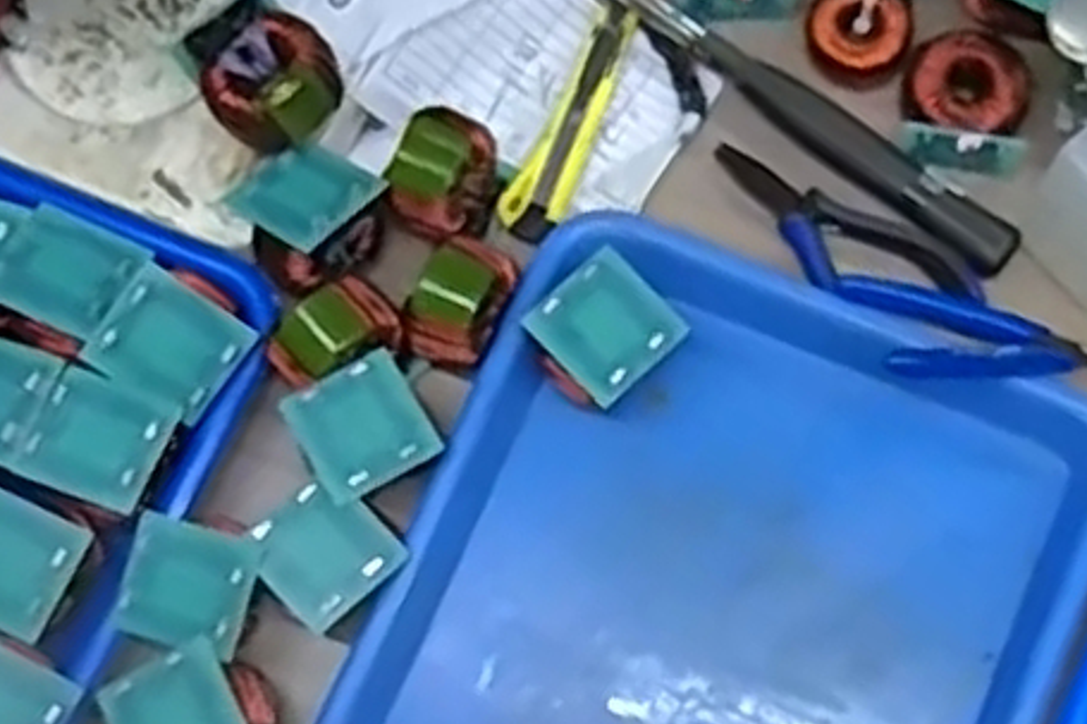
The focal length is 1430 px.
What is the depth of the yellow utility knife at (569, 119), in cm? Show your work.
Edge pixels: (636, 16), (513, 235)
Physical size across the view: about 10.4 cm
Size in the image = sqrt((636 - 513)^2 + (235 - 16)^2) = 251 px
Distance from the camera = focal length * physical size / size in the image = 1430 * 10.4 / 251 = 59.3 cm
